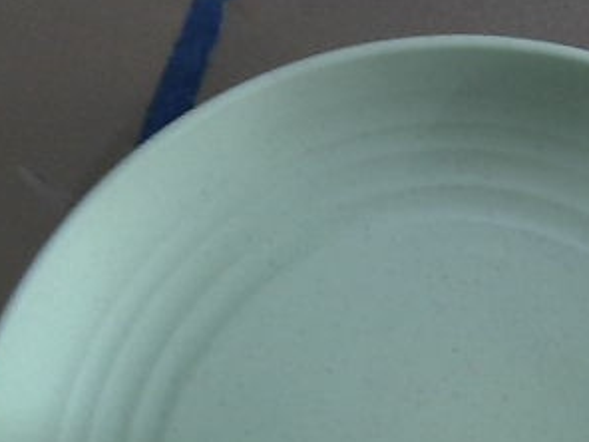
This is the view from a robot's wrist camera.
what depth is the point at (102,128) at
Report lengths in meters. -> 0.244
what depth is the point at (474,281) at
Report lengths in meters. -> 0.225
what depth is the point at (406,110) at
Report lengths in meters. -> 0.215
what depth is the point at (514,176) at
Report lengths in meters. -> 0.222
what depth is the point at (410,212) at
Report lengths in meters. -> 0.227
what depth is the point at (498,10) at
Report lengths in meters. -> 0.236
